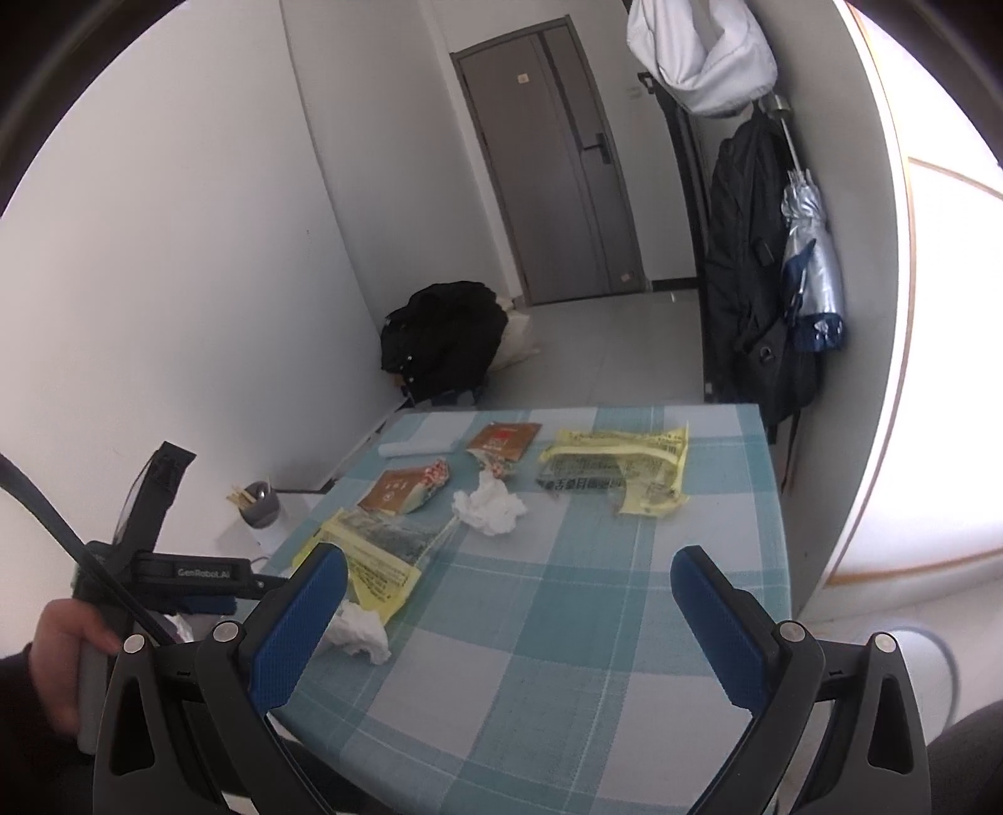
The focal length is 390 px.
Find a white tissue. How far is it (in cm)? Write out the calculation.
Location: (493, 510)
Endpoints: (469, 525), (507, 488)
Span in the image = sqrt((507 - 469)**2 + (525 - 488)**2) = 53 px
Actual span ~ 4.4 cm
Depth = focal length * actual span / span in the image = 390 * 4.4 / 53 = 32.4 cm
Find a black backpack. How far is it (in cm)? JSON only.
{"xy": [757, 366], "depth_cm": 41.5}
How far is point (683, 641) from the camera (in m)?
0.18
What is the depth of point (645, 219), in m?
2.02
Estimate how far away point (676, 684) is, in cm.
15.8
